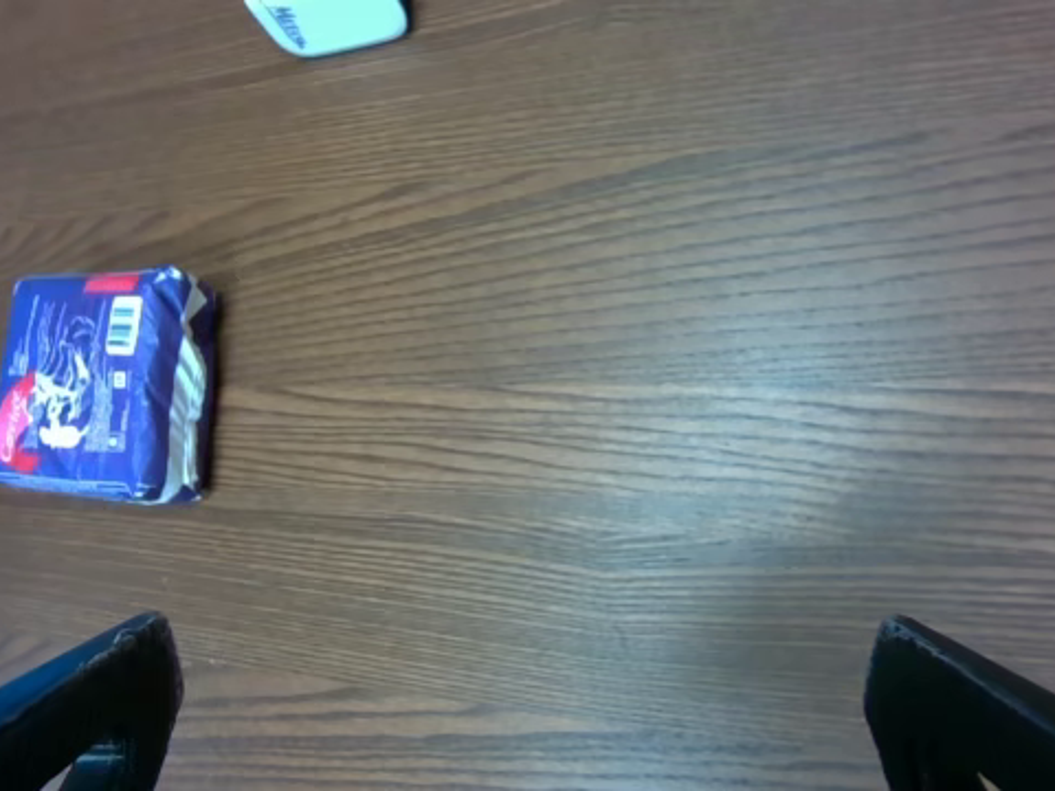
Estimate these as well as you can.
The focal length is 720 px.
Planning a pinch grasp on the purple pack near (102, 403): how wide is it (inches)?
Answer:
5 inches
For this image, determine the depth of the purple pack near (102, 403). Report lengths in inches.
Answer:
16 inches
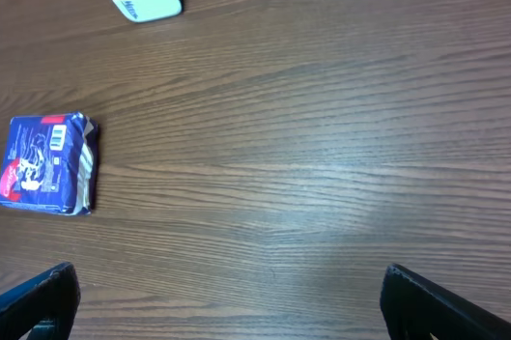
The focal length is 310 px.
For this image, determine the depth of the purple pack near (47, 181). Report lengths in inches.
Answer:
16 inches
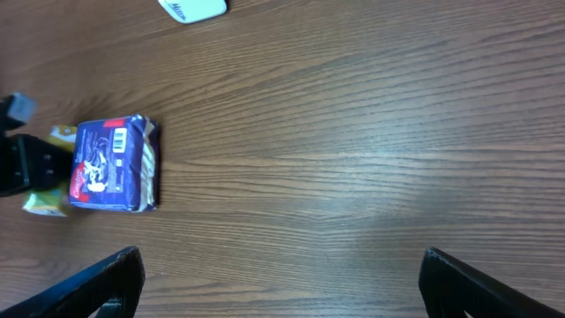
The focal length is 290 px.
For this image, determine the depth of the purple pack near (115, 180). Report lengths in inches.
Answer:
15 inches
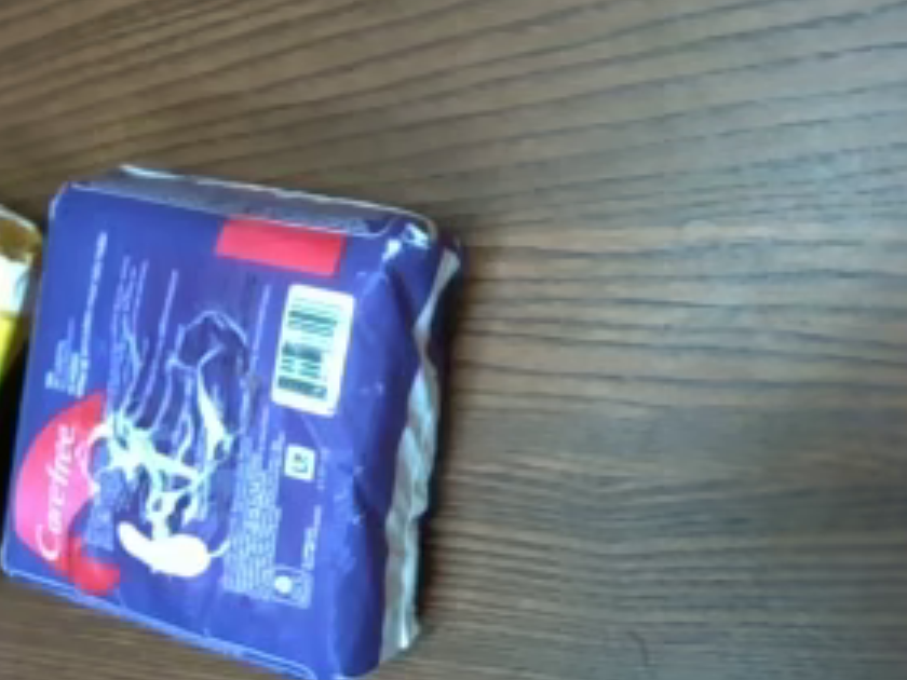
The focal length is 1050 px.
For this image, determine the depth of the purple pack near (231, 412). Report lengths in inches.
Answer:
11 inches
